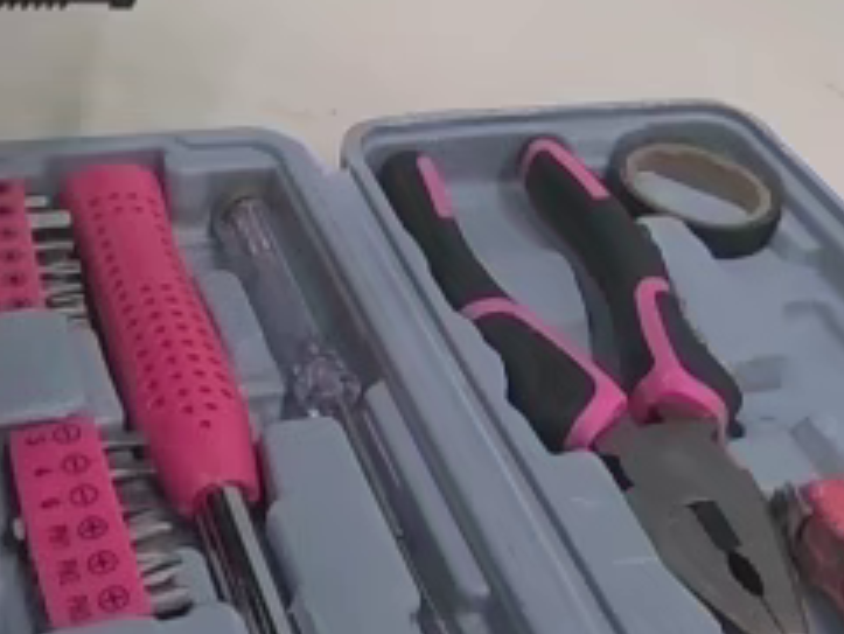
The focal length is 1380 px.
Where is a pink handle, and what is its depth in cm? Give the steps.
Pixel: (162, 341)
Edges: (109, 358), (212, 321)
Size in pixels = sqrt((212 - 109)^2 + (358 - 321)^2) = 109 px
Actual size: about 2.1 cm
Depth = focal length * actual size / size in pixels = 1380 * 2.1 / 109 = 26.6 cm
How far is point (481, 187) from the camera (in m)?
0.333
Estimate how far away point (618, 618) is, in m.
0.223
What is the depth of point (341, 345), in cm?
27.5
